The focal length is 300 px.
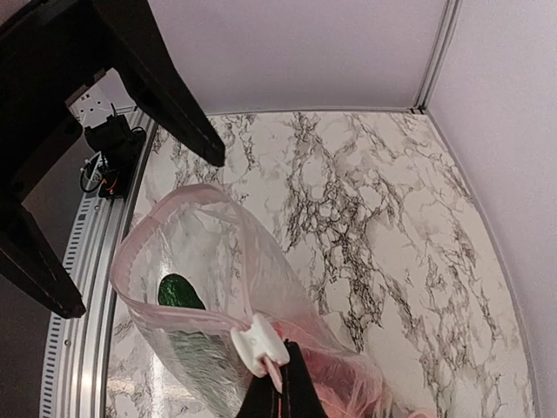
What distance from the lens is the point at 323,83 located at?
72.8 centimetres

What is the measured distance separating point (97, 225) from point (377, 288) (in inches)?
20.62

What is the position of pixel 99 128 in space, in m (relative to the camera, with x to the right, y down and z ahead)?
(-0.321, -0.146, 0.485)

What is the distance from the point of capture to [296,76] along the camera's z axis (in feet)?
2.330

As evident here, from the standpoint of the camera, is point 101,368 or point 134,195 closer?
point 101,368

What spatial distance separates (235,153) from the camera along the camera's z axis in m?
0.625

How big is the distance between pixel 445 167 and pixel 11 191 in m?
0.721

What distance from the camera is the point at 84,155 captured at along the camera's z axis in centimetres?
64.2

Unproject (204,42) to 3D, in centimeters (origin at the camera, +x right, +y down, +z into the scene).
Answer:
(-15.7, -38.2, 61.7)

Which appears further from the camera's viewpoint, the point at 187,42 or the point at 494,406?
the point at 187,42

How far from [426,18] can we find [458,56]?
12.0 centimetres

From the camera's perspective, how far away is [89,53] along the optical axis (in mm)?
100

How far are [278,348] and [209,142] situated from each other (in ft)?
0.238

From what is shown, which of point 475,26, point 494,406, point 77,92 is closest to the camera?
point 77,92

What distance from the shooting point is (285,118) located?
692mm

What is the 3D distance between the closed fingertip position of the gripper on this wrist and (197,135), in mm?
82

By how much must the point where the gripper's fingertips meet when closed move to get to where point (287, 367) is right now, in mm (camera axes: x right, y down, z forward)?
(3, -6, -17)

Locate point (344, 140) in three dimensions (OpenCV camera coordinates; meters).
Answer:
(0.162, -0.147, 0.647)

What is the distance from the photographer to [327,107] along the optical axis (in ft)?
2.569

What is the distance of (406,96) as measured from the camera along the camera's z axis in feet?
2.501

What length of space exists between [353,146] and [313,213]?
0.671 ft

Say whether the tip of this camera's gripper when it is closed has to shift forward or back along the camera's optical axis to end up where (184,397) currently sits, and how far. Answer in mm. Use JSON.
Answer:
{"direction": "forward", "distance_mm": 262}

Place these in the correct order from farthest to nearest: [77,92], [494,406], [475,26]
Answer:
1. [475,26]
2. [494,406]
3. [77,92]

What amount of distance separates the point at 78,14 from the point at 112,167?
0.572 m

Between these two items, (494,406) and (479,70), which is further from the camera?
(479,70)

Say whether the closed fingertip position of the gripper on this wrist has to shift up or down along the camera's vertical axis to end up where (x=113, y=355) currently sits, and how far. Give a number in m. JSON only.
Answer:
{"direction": "down", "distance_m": 0.181}

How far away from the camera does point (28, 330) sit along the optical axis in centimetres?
39.1
